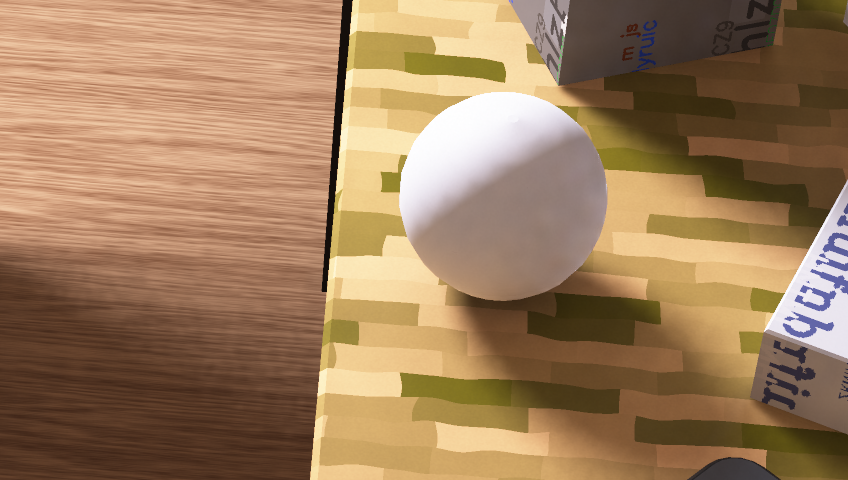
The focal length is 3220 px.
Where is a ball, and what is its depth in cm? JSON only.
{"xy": [503, 196], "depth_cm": 84.8}
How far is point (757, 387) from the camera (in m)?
0.863
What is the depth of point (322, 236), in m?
1.859
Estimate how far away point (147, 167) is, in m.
1.890
